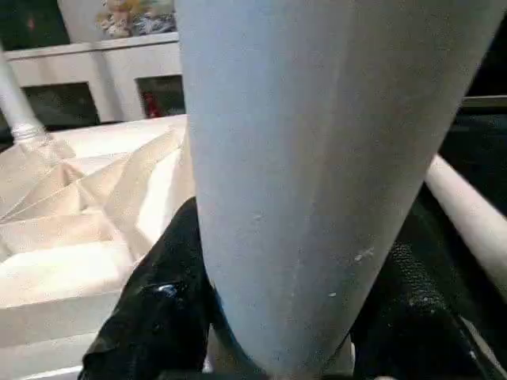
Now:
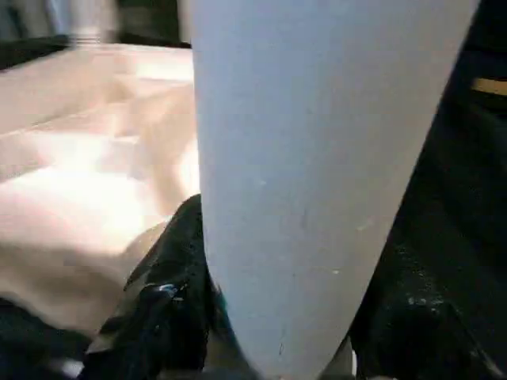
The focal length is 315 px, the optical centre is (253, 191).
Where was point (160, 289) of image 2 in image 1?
on the gripper
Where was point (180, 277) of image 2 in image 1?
on the gripper
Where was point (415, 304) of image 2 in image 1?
on the gripper
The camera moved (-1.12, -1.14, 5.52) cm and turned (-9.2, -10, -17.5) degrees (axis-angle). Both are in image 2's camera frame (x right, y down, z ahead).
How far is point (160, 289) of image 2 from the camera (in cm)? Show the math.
Same point in image 1: it moves with the camera, so can't triangulate
Depth by eye: about 6.2 cm
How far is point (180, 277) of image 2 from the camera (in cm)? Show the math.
Same point in image 1: it moves with the camera, so can't triangulate
Depth by eye: about 6.5 cm
